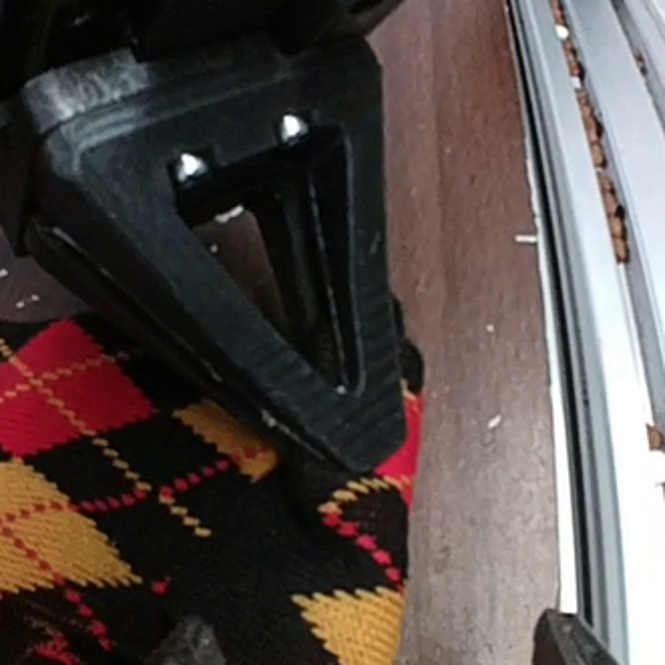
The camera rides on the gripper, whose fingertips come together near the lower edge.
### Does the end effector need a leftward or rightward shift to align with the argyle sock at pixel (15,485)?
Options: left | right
left

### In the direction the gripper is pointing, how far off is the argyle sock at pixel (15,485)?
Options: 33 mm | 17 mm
33 mm

